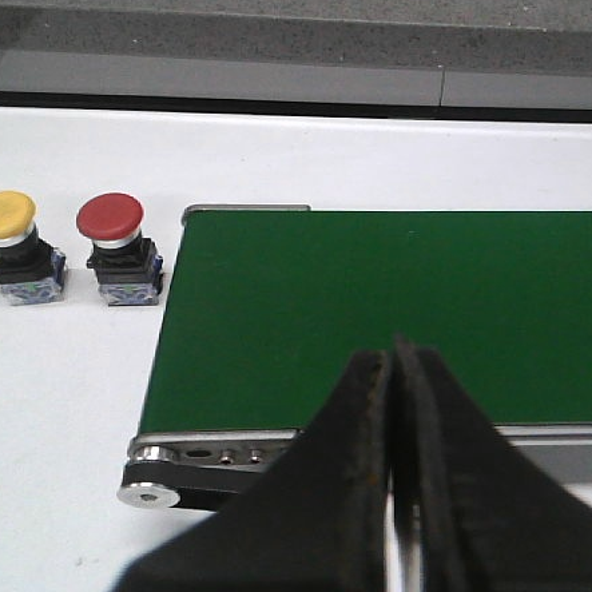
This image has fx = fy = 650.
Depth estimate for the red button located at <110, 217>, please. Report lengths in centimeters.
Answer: Maybe 40.1 centimeters.
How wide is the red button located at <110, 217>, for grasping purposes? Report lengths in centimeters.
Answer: Just about 3.7 centimeters.
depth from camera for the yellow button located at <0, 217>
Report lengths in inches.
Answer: Its depth is about 15.5 inches.
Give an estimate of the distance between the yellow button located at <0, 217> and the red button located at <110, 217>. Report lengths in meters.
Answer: Just about 0.063 meters.
